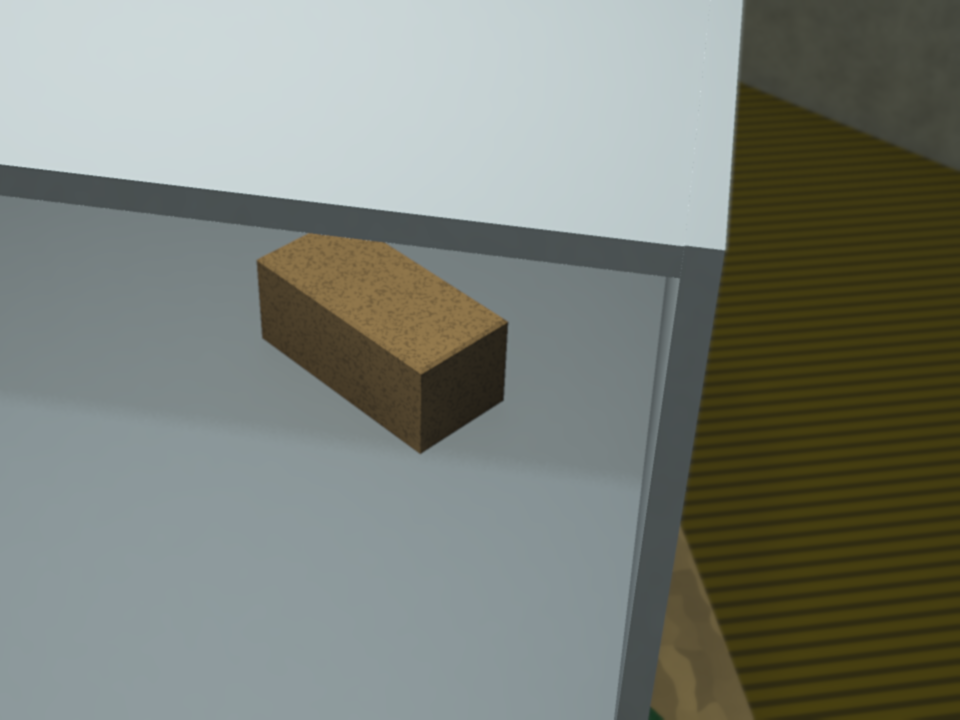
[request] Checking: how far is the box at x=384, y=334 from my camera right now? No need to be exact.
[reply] The depth is 373 millimeters.
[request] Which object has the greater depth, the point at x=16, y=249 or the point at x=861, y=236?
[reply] Looks like the point at x=861, y=236.
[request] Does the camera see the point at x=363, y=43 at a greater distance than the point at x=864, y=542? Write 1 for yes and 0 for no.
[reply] 0
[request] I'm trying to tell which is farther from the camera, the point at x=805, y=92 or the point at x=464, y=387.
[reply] The more distant is the point at x=805, y=92.
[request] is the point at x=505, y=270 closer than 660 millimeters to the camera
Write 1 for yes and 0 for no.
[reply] 1
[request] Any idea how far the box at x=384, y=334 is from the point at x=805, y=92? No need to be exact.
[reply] About 3079 millimeters apart.
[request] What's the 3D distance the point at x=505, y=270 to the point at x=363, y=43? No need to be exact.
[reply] roughly 187 millimeters
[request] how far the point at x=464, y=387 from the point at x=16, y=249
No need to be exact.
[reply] It's about 145 millimeters.
